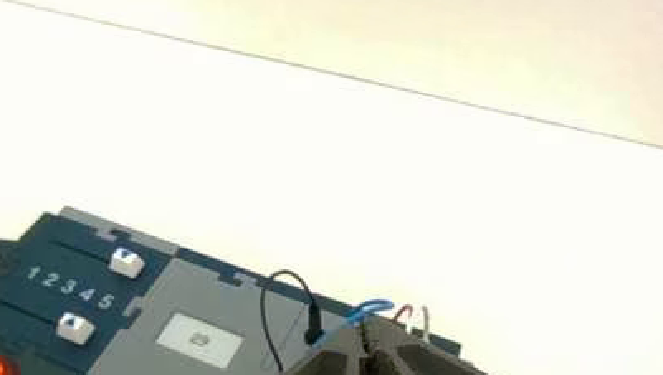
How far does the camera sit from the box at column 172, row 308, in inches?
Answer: 18
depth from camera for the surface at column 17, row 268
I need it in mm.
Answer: 469
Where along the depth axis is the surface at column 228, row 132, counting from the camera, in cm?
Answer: 70
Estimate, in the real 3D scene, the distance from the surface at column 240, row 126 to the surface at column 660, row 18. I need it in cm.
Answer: 39
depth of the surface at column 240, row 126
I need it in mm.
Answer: 705
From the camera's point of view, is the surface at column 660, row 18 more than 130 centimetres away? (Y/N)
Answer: N.
